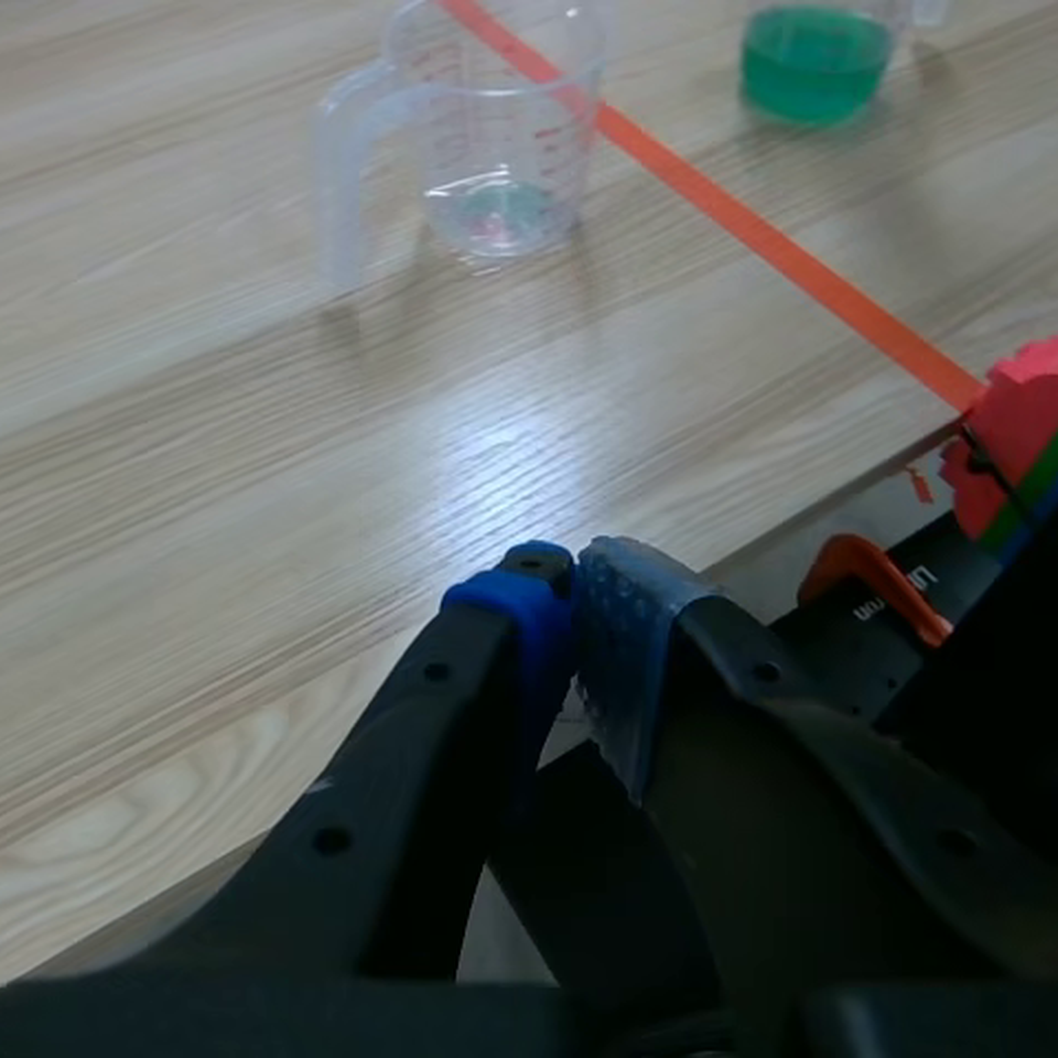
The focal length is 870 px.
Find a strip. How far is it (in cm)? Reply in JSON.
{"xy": [889, 336], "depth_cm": 36.7}
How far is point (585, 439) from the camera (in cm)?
34.0
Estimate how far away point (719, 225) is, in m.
0.411
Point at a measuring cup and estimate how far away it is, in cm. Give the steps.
Pixel: (503, 137)
Opposite edges: (316, 145), (589, 145)
Size in pixels = 589 - 316 = 273 px
True size ≈ 11.4 cm
Depth = focal length × true size / size in pixels = 870 × 11.4 / 273 = 36.3 cm
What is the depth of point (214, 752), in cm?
27.3
